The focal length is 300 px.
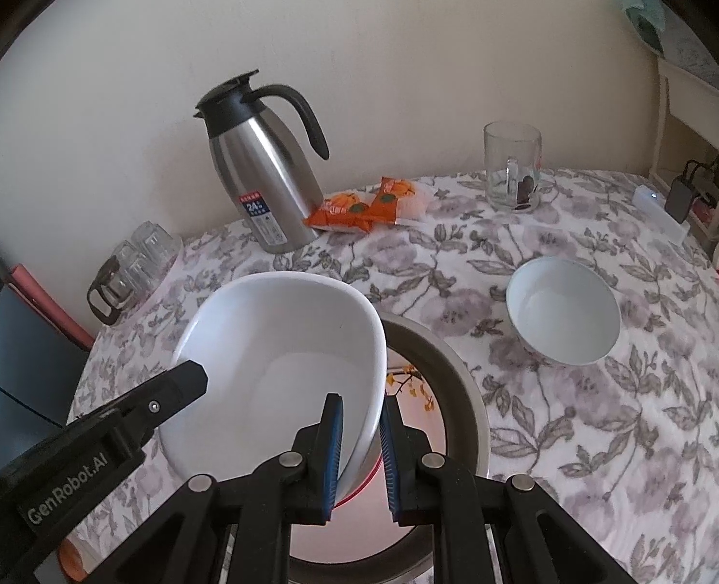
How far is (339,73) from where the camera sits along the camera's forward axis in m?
0.391

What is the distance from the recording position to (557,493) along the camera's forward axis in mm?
159

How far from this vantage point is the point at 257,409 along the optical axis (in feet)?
0.509

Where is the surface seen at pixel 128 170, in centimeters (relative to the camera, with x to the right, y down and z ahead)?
(-53.5, -30.7, 49.9)

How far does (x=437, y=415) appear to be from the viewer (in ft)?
0.619

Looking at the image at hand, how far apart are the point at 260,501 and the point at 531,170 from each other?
42.7 centimetres

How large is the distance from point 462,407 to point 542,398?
0.099 metres

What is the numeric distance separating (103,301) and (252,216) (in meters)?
0.458

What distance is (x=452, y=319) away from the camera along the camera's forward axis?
0.298m

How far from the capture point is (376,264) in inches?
14.74

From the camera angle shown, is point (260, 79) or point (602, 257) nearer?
point (602, 257)

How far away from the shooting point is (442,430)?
18.1 centimetres

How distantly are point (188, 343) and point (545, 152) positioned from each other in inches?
24.05

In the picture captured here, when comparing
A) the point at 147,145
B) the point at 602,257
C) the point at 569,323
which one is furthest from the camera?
the point at 147,145

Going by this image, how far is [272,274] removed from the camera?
0.145 meters

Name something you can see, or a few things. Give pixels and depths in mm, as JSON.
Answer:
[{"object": "flowered tablecloth", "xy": [593, 419], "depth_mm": 185}, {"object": "round metal-rimmed plate", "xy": [463, 395], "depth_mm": 188}]

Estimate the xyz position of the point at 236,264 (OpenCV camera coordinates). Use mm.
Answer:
(-213, -52, 485)

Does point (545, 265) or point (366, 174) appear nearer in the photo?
point (545, 265)
